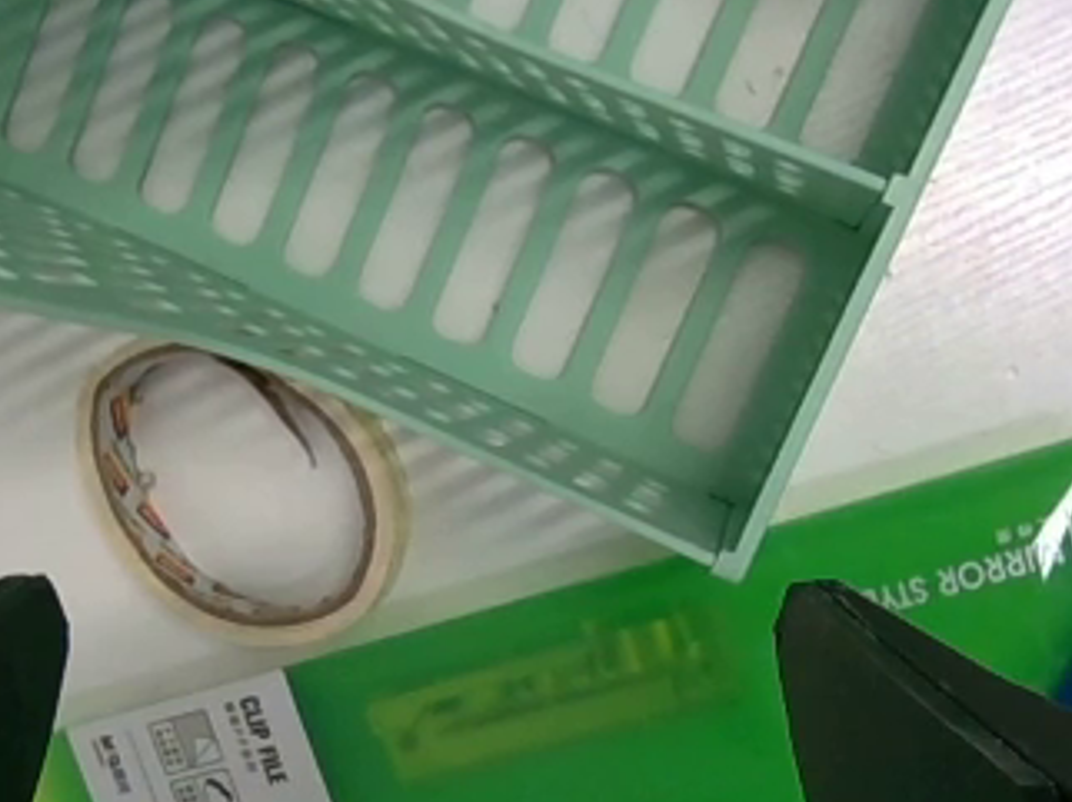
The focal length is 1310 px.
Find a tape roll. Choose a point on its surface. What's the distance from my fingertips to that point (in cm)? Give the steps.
Where the fingertips would meet: at (417, 605), depth ≈ 14.9 cm
Tape roll: at (254, 620), depth ≈ 36.7 cm
Ahead = object depth − fingertip depth = 36.7 − 14.9 = 21.8 cm
Right of the fingertips ≈ -5.4 cm
Down from the fingertips ≈ 2.8 cm
Straight-line distance = √(ahead² + right² + down²) = √(21.8² + (-5.4)² + 2.8²) = 22.6 cm
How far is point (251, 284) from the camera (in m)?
0.366
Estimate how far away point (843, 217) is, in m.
0.314
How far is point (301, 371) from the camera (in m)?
0.276
